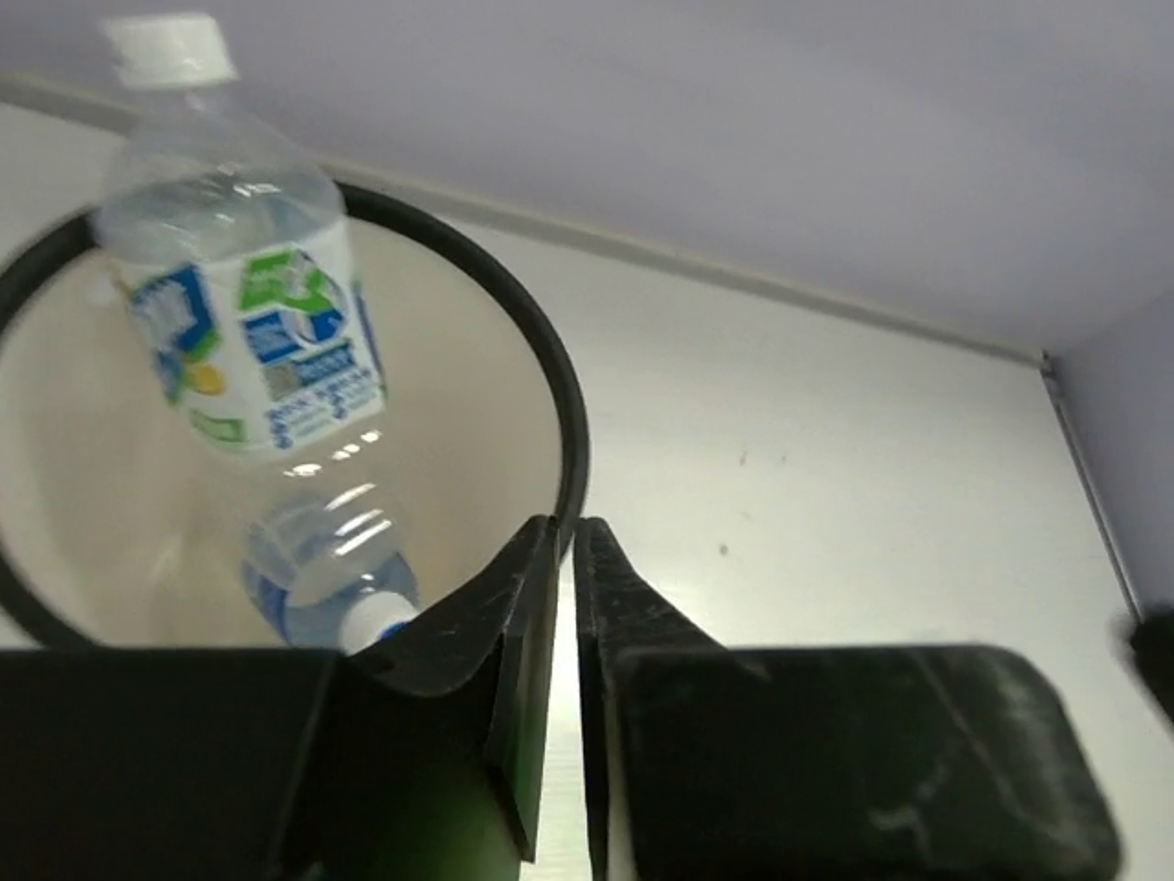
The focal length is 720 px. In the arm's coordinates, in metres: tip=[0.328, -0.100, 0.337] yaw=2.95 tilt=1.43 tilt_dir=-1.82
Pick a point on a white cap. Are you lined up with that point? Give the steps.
White cap: pixel (166, 50)
Where the gripper would land if lowered vertically: (369, 744)
Offset right in the image ≈ -0.111 m
Offset up in the image ≈ 0.132 m
Image right, in the arm's axes = (cos(yaw), sin(yaw)) = (cos(2.95), sin(2.95)) = (-0.982, 0.190)
Image up, in the arm's axes = (-sin(yaw), cos(yaw)) = (-0.190, -0.982)
Move = offset right × image right + offset up × image up = -0.111 × (-0.982, 0.190) + 0.132 × (-0.190, -0.982) = (0.084, -0.151) m
Goal = tip + move = (0.328, -0.100) + (0.084, -0.151) = (0.412, -0.251) m
Length of the move = √(0.084² + (-0.151)²) = 0.173 m
Lined up (within 0.02 m)? 0.173 ≥ 0.02, so no
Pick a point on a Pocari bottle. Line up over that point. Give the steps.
Pocari bottle: pixel (217, 221)
Where the gripper would land if lowered vertically: (369, 744)
Offset right in the image ≈ -0.092 m
Offset up in the image ≈ 0.102 m
Image right, in the arm's axes = (cos(yaw), sin(yaw)) = (cos(2.95), sin(2.95)) = (-0.982, 0.190)
Image up, in the arm's axes = (-sin(yaw), cos(yaw)) = (-0.190, -0.982)
Move = offset right × image right + offset up × image up = -0.092 × (-0.982, 0.190) + 0.102 × (-0.190, -0.982) = (0.071, -0.118) m
Goal = tip + move = (0.328, -0.100) + (0.071, -0.118) = (0.399, -0.218) m
Length of the move = √(0.071² + (-0.118)²) = 0.138 m
Already lined up (within 0.02 m)? 0.138 ≥ 0.02, so no
